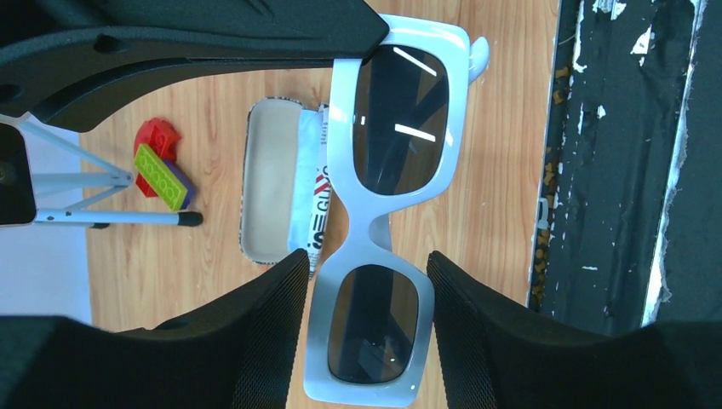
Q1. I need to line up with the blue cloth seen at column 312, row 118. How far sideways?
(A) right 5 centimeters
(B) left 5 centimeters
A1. B

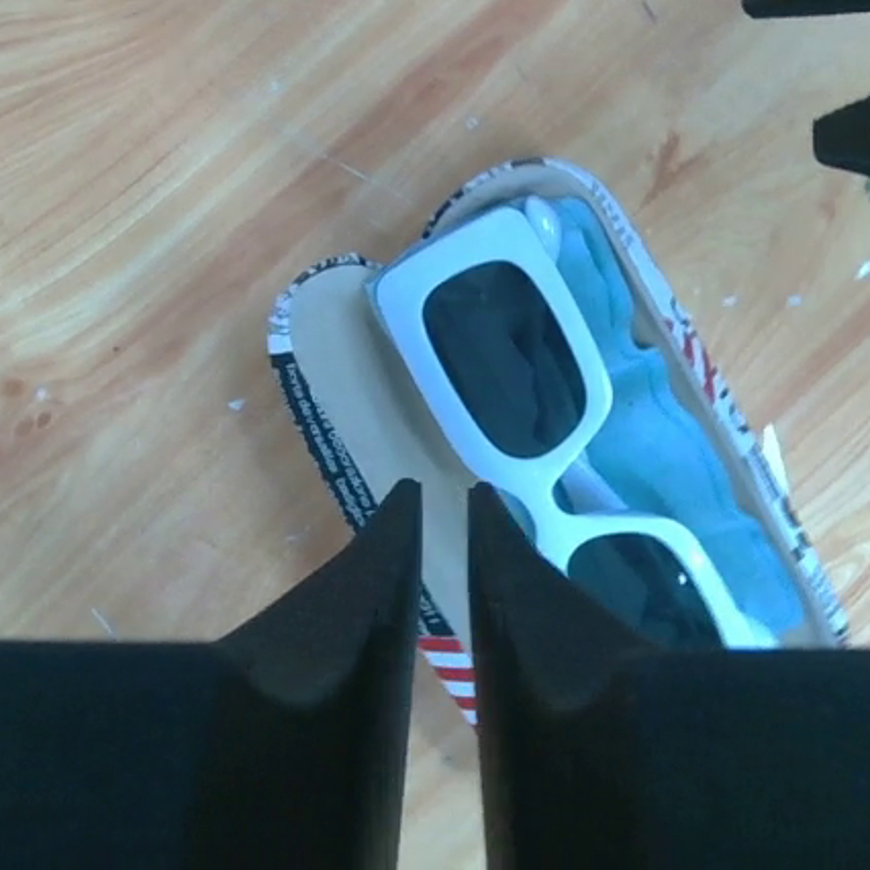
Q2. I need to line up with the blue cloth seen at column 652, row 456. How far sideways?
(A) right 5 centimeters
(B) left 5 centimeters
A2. A

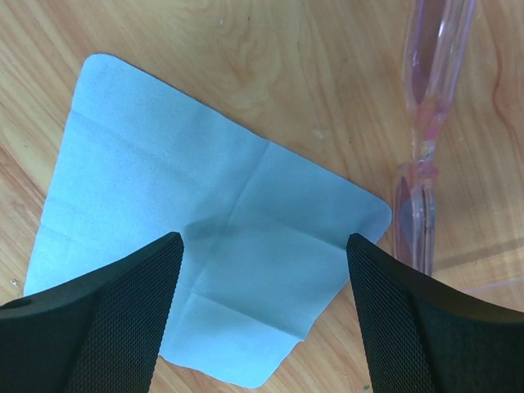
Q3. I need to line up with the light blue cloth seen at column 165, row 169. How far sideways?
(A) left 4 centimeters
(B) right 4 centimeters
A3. A

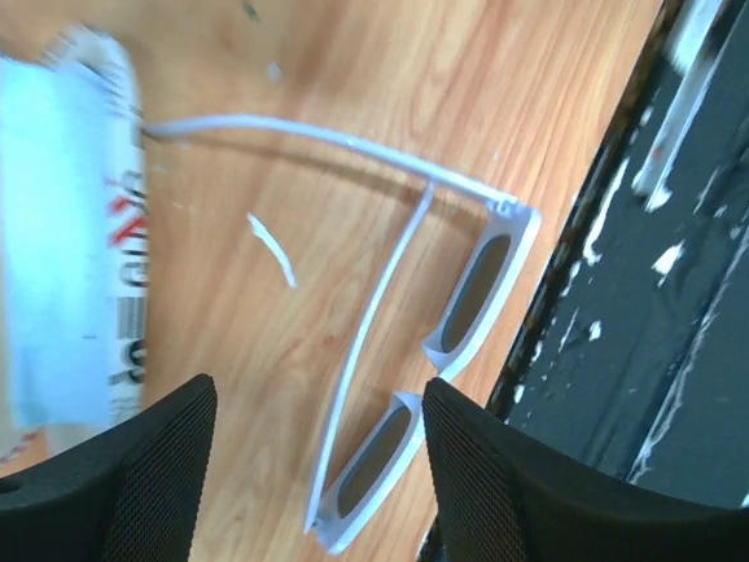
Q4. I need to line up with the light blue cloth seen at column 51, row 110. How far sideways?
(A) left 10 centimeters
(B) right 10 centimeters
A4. A

